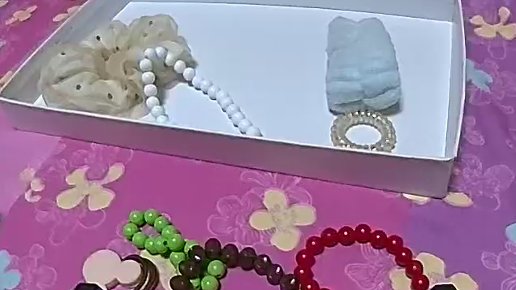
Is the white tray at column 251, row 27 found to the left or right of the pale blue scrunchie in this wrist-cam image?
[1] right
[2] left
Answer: 2
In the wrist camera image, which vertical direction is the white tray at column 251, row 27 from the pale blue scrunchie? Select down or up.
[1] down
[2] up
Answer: 2
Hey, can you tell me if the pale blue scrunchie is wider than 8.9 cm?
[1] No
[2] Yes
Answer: 1
